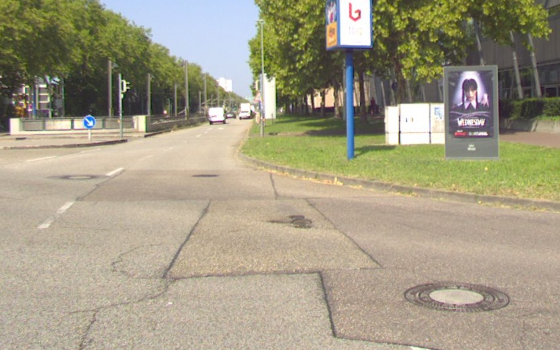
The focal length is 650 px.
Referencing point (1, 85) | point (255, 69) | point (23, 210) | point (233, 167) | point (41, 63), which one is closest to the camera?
point (23, 210)

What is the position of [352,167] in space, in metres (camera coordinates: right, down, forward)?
(1.76, -0.18, 15.55)

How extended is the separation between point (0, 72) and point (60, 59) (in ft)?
19.4

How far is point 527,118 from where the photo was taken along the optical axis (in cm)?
3336

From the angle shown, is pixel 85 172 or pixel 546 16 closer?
pixel 85 172

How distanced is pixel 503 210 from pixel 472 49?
32500mm

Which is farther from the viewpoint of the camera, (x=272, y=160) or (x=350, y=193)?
(x=272, y=160)

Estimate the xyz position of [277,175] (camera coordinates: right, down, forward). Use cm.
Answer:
(-3, -1, 1602)

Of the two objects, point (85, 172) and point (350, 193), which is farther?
point (85, 172)

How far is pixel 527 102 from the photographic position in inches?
1326

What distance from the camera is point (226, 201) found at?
11348mm

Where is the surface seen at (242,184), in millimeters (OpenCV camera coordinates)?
(-729, 173, 13771)

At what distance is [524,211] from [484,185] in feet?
4.88

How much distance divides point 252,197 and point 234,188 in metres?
1.26

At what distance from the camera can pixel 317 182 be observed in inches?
564

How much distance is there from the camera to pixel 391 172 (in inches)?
560

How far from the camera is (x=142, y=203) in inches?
427

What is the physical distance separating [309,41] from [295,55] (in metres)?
3.23

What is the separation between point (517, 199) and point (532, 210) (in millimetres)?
337

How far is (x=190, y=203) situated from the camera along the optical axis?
11.0 m

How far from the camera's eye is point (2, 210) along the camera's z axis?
1007 cm

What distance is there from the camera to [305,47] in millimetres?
28483

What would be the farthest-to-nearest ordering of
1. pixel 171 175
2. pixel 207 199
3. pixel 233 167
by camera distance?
pixel 233 167 → pixel 171 175 → pixel 207 199
